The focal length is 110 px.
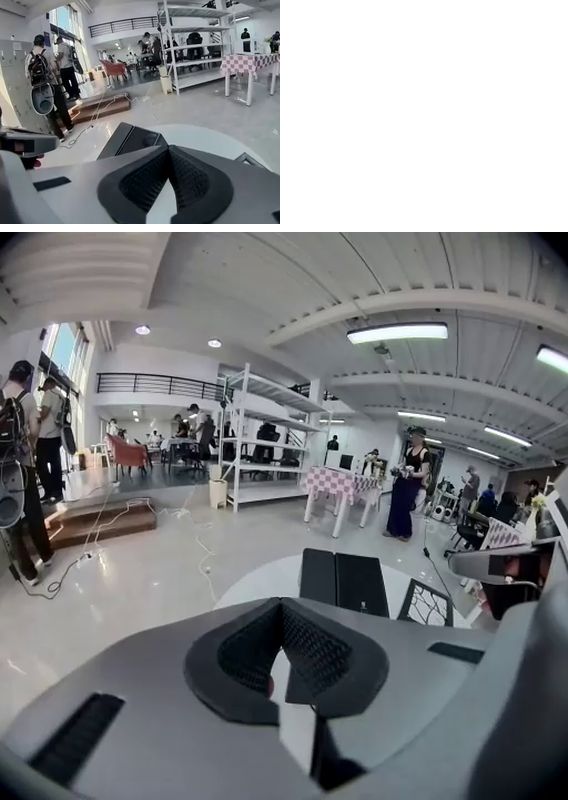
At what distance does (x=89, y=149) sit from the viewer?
1.437 meters

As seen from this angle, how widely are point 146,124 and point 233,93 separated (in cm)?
175.7

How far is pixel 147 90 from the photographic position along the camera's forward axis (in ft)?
8.907

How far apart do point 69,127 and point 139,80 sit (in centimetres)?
203.8

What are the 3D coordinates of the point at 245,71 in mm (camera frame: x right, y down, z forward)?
(1420, -532, 1026)

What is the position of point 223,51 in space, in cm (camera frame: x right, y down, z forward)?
(239.6, -177.0, 235.2)

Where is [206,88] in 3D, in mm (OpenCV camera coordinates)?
(1497, -522, 2182)

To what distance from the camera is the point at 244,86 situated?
172.5 centimetres

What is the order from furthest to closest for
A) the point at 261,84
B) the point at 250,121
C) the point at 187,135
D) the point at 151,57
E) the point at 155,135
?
the point at 151,57 > the point at 261,84 > the point at 250,121 > the point at 187,135 > the point at 155,135

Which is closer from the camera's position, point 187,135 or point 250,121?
point 187,135

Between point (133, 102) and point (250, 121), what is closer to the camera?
point (250, 121)

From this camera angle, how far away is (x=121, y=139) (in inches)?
9.86

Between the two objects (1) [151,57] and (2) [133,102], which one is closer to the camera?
(2) [133,102]

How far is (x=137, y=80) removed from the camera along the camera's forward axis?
10.334 feet

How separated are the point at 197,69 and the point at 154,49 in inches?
62.81

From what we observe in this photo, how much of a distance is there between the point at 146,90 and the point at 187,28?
1730mm

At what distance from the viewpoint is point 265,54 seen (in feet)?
2.614

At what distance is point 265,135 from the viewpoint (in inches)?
28.92

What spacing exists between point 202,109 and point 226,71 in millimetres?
787

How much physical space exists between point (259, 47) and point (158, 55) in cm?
263.1

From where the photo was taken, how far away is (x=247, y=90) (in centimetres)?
155.9

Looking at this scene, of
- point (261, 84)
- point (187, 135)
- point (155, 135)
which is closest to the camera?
point (155, 135)

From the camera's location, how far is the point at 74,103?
106.58 inches
